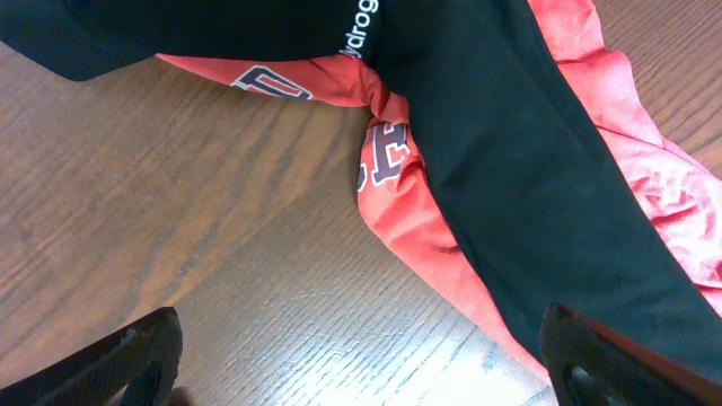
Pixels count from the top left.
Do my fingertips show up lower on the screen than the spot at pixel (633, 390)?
No
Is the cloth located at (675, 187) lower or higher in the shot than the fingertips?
Higher
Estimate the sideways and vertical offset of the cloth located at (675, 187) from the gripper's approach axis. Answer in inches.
Right by 8.6 in, down by 0.9 in
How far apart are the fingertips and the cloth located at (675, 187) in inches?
Around 10.7 in
